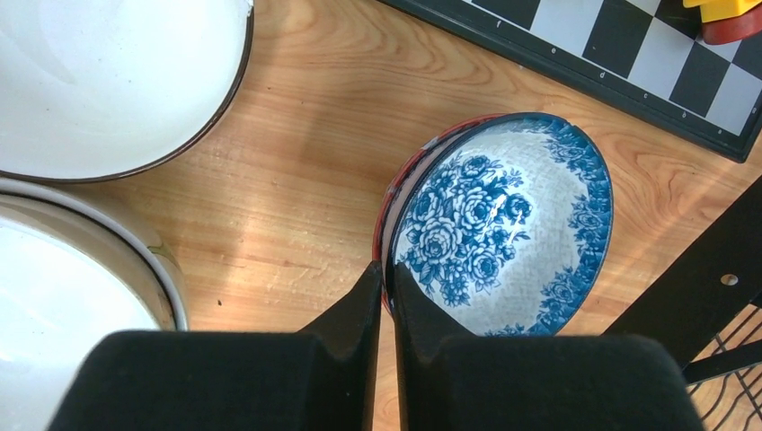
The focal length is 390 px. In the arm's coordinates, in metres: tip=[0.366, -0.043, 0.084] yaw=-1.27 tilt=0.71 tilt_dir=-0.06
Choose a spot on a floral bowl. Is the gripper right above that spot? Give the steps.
Floral bowl: pixel (503, 224)
Going straight down, the gripper lands at: (349, 224)
Error right in the image ≈ 0.068 m
Error up in the image ≈ 0.007 m
Image right, in the arm's axes = (cos(yaw), sin(yaw)) = (cos(-1.27), sin(-1.27)) = (0.296, -0.955)
Image up, in the arm's axes = (-sin(yaw), cos(yaw)) = (0.955, 0.296)
Move = error right × image right + error up × image up = 0.068 × (0.296, -0.955) + 0.007 × (0.955, 0.296) = (0.027, -0.063) m
Goal = tip + move = (0.366, -0.043) + (0.027, -0.063) = (0.393, -0.106) m
Length of the move = √(0.027² + (-0.063)²) = 0.069 m
Lined up (within 0.02 m)? 0.069 ≥ 0.02, so no
